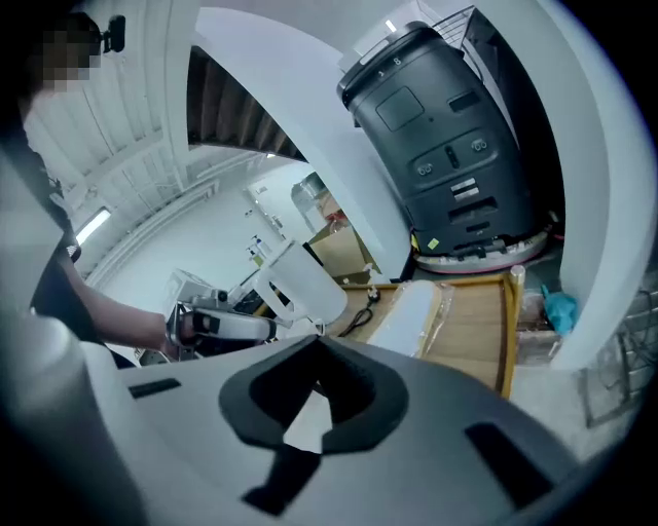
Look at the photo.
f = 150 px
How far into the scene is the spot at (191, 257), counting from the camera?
About 2.454 m.
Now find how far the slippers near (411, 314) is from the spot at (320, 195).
~1.347 m
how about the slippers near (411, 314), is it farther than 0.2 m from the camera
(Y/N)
Y
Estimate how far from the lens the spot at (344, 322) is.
It's 0.420 m away.
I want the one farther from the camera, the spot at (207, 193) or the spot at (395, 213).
The spot at (207, 193) is the farther one.
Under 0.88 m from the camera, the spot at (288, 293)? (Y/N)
Y
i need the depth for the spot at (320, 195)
1.381 m or so.
